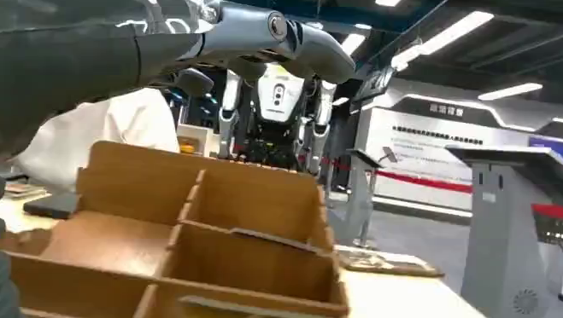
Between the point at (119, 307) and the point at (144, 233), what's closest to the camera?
point at (119, 307)

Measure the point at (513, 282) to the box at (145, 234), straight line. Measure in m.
1.335

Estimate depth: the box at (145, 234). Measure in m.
0.283

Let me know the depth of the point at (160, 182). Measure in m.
0.299

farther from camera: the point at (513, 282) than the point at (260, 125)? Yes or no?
no

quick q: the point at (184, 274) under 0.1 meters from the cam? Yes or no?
no

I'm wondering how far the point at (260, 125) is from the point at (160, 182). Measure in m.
1.922

